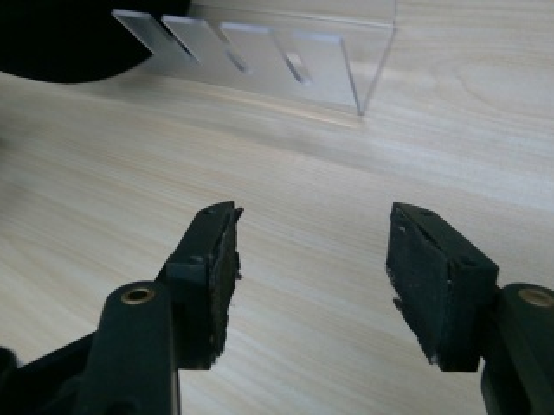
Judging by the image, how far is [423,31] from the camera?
0.226m

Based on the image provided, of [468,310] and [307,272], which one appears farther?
[307,272]

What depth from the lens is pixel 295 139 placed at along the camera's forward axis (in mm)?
236

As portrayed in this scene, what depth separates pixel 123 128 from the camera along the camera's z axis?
28.7 cm

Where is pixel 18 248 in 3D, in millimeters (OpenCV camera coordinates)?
(-201, 32, 291)

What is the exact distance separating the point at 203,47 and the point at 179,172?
8.4 centimetres

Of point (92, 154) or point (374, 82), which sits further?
point (92, 154)

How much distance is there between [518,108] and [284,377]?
0.625 feet

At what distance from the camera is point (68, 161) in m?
0.297

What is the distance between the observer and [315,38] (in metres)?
0.170

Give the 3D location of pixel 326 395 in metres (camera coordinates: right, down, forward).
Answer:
(0.025, 0.097, 0.193)

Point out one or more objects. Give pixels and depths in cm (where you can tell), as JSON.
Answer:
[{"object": "cap", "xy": [44, 33]}, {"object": "stand", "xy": [277, 56], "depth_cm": 19.9}]

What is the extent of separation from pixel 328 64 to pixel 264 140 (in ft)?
0.231

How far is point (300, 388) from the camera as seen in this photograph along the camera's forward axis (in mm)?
198

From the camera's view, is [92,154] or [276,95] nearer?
[276,95]

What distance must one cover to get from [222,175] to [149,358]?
7.79 inches

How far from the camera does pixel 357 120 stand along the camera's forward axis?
22.6cm

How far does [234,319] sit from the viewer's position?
0.219 meters
